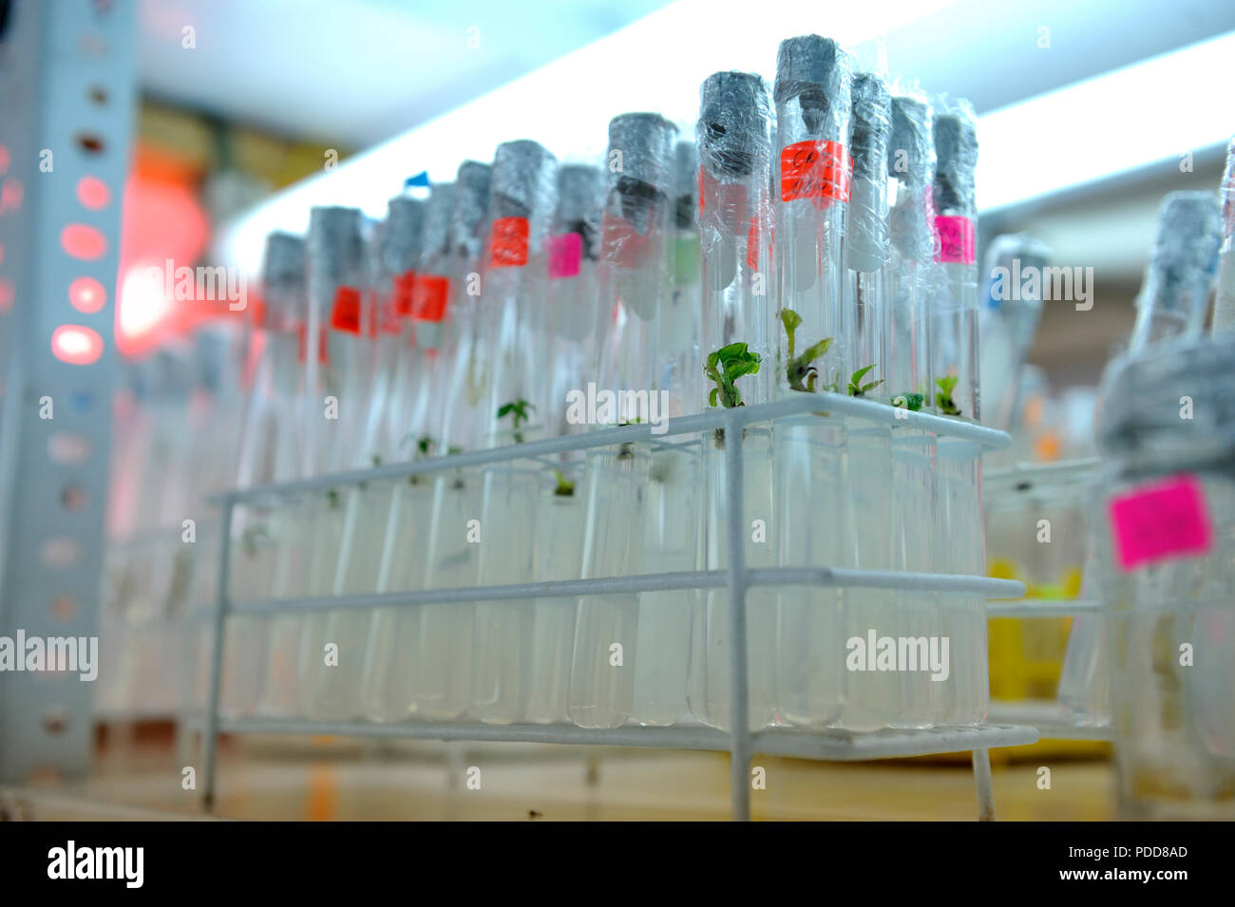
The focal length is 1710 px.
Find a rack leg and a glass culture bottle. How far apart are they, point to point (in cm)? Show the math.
Rack leg: pixel (736, 622), depth ≈ 49.1 cm
Glass culture bottle: pixel (813, 366), depth ≈ 51.9 cm
Offset across the image ≈ 7.9 cm
Depth offset = 51.9 - 49.1 = 2.8 cm
Distance = √(offset across the image² + depth offset²) = √(7.9² + 2.8²) = 8.4 cm
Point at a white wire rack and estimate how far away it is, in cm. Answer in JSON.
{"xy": [610, 585], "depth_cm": 52.8}
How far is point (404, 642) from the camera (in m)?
0.634
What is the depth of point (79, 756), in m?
0.750
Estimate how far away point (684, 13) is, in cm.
65.1
